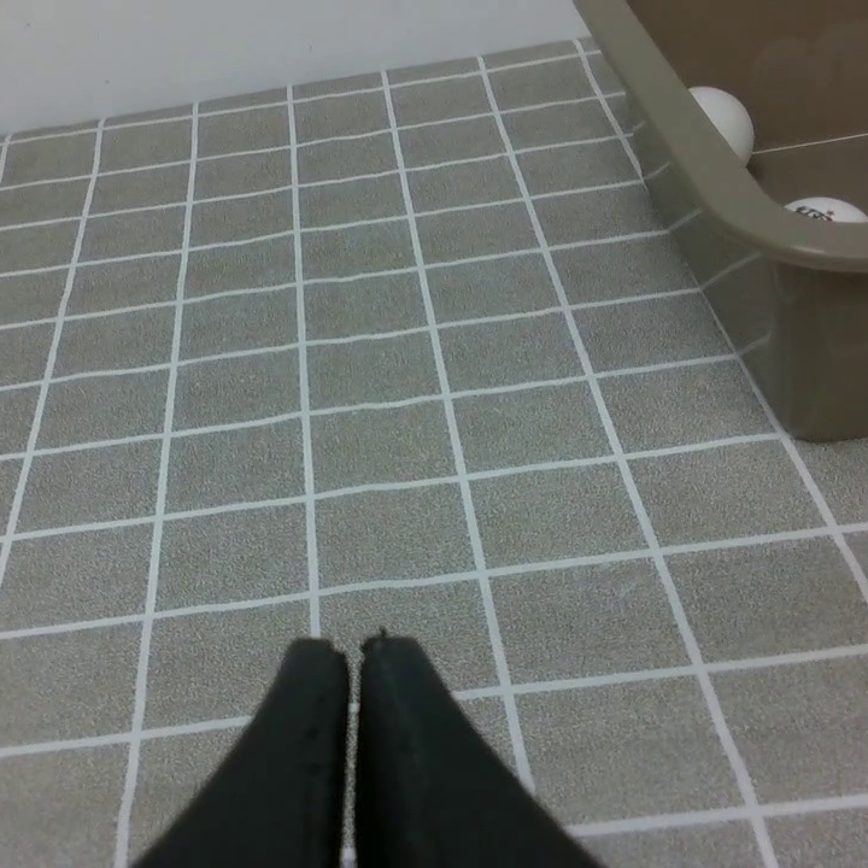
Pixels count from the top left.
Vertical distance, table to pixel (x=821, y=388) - 2.9 cm
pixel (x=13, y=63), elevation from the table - 3.1 cm
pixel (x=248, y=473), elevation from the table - 0.0 cm
